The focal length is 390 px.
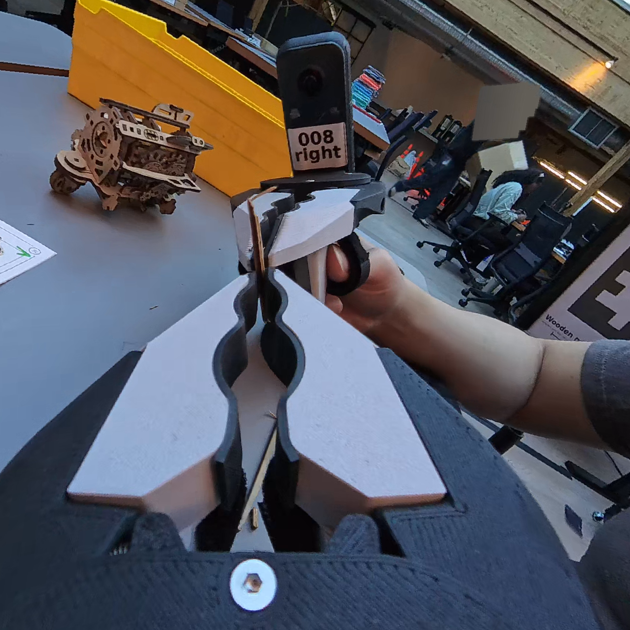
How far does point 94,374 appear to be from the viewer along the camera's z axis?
0.613ft

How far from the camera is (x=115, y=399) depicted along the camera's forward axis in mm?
78

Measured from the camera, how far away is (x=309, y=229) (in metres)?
0.168

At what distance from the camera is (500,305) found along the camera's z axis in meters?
3.919

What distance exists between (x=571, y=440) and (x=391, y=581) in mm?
404

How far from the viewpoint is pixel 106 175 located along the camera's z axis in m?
0.271

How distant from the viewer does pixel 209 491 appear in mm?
69

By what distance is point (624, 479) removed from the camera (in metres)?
2.351

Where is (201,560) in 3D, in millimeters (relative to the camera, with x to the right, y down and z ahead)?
(-16, 33, 51)

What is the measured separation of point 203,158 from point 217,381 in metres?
0.431

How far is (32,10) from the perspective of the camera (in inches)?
99.17

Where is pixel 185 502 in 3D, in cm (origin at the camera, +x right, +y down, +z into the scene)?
(-2.3, 3.2, 6.6)

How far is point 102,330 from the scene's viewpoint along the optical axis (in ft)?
0.691

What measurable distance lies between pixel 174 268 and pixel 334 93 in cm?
16.6

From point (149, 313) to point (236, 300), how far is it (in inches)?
6.15

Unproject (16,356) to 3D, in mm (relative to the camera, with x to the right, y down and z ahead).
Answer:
(-142, 19, 168)
